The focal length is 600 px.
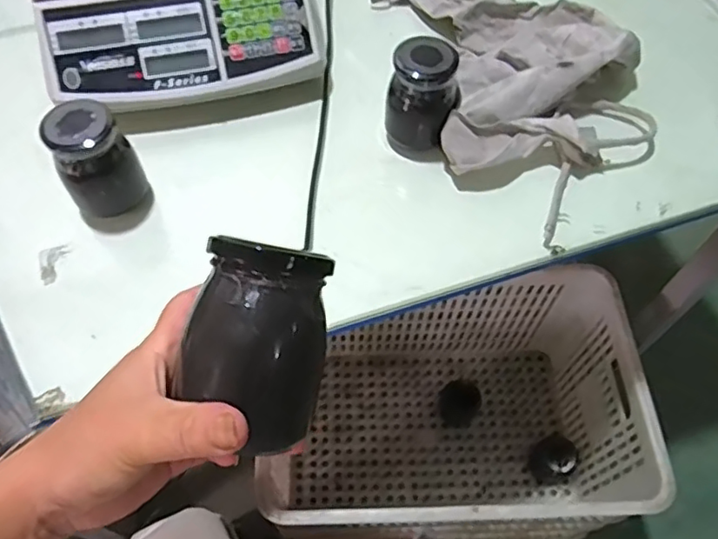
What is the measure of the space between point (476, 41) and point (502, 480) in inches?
28.14

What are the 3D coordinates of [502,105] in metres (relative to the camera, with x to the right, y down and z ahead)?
(0.141, -0.161, 0.586)

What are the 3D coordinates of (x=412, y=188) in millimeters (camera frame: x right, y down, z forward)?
(52, -79, 584)

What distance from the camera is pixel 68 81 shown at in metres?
0.573

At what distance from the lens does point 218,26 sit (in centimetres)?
59.1

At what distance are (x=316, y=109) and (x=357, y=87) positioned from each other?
61 mm

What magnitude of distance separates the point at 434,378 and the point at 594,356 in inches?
11.62

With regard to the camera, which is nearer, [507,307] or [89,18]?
[89,18]

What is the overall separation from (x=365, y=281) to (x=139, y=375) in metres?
0.280

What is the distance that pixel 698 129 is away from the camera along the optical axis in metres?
0.629

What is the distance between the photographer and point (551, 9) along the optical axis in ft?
2.249

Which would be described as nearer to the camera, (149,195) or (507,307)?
(149,195)

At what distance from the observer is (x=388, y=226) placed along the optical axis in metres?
0.557

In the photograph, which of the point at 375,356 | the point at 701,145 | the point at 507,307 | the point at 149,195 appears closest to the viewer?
the point at 149,195

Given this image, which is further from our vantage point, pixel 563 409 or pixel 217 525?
pixel 563 409

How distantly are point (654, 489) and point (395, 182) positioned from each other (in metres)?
0.520

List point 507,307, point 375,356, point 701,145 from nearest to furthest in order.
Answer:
point 701,145 → point 507,307 → point 375,356

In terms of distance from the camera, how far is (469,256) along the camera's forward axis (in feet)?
1.760

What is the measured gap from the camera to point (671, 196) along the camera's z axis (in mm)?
575

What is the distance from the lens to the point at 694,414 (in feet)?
3.533

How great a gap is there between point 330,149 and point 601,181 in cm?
27.1

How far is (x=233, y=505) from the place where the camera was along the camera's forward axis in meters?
1.013

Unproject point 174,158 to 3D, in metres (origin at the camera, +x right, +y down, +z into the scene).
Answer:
(-0.184, -0.110, 0.595)
